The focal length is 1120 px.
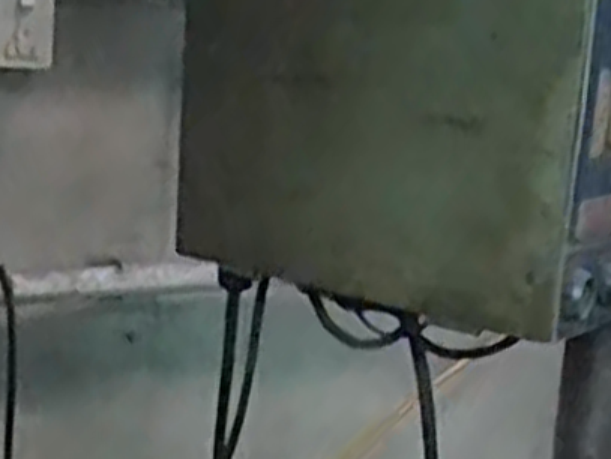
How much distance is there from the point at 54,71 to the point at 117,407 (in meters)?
0.350

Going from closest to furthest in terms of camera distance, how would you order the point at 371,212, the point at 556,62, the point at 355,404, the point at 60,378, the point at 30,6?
1. the point at 556,62
2. the point at 371,212
3. the point at 30,6
4. the point at 60,378
5. the point at 355,404

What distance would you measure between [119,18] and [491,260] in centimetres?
53.7

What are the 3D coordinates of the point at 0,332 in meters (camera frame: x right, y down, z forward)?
(-0.291, 0.098, 1.086)

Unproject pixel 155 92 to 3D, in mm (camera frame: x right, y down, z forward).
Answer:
(-144, -132, 1089)

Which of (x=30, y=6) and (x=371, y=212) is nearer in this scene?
(x=371, y=212)

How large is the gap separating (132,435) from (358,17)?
25.29 inches

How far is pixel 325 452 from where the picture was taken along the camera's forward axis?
134.1cm

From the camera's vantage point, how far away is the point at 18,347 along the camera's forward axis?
3.614ft

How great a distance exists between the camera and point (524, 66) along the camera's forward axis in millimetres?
638

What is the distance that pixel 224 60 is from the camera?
76.3 cm

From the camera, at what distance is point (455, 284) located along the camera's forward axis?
69.1 centimetres

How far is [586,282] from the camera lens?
66.0 centimetres

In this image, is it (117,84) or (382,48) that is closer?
(382,48)

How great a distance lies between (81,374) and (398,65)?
597 mm

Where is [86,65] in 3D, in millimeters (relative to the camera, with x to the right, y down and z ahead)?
(-206, -154, 1072)

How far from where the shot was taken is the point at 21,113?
3.521 feet

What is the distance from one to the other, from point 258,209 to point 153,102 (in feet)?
1.169

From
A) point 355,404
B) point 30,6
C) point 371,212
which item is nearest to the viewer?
point 371,212

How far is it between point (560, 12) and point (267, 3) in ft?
0.640

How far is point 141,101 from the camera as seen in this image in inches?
43.05

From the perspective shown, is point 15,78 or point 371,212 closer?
point 371,212

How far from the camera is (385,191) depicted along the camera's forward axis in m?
0.697
